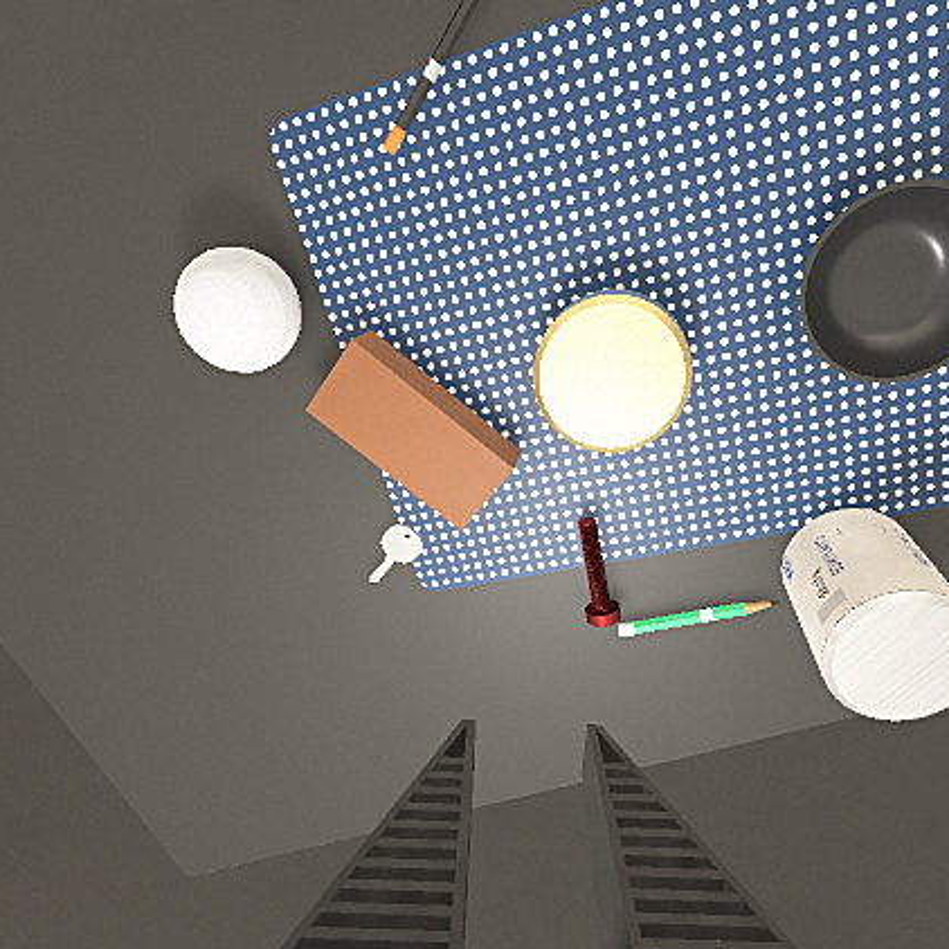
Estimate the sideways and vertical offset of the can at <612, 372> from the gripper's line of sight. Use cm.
5.2 to the right, then 2.7 up
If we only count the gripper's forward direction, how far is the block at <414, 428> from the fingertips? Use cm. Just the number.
27.9
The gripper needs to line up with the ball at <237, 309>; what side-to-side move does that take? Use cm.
14.4 to the left
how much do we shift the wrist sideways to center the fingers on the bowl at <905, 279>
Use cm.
20.0 to the right
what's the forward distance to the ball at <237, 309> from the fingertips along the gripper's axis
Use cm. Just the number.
26.4
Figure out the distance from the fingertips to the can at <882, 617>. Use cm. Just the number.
24.9
